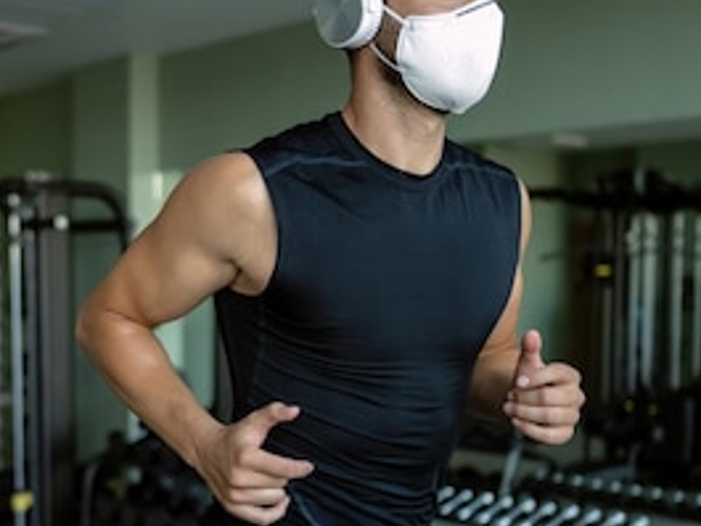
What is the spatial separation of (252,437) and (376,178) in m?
0.35

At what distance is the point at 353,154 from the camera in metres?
1.25

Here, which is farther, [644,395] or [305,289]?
[644,395]

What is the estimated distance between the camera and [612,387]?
14.4 ft

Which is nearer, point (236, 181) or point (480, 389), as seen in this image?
point (236, 181)

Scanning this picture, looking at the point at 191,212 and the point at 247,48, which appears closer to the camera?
the point at 191,212

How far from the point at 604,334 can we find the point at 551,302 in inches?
9.0

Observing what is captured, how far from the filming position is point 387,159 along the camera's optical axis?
4.20 ft

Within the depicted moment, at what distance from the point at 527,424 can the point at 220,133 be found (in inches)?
163

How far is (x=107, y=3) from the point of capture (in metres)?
4.44

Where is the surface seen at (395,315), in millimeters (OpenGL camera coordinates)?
(44, -54, -1211)

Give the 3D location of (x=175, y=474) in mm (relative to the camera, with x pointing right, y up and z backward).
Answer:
(-683, -830, -4559)

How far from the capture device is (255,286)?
48.1 inches

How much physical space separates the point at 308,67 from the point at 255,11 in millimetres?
308

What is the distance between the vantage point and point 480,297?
128 centimetres

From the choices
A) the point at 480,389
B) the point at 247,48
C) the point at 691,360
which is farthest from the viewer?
the point at 247,48

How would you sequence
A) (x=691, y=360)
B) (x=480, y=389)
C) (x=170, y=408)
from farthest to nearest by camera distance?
1. (x=691, y=360)
2. (x=480, y=389)
3. (x=170, y=408)

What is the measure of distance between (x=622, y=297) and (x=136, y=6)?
82.8 inches

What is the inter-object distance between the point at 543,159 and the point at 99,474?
2.16m

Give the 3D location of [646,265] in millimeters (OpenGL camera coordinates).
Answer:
(1021, -16, -4310)

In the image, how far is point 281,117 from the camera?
4.98 m

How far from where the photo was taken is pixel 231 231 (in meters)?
1.18

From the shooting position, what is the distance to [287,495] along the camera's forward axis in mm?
1148
